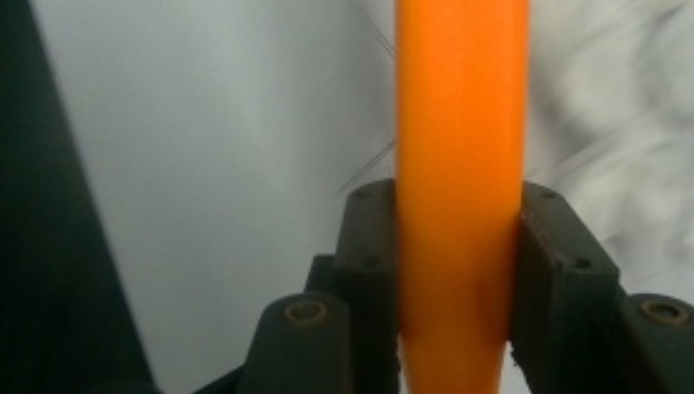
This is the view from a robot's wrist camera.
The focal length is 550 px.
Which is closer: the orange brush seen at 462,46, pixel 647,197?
The orange brush seen at 462,46.
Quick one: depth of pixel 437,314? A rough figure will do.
92 mm.
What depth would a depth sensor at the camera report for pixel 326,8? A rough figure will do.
206 mm.
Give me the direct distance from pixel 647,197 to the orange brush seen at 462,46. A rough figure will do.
136 mm.
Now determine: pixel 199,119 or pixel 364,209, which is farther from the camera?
Pixel 199,119.
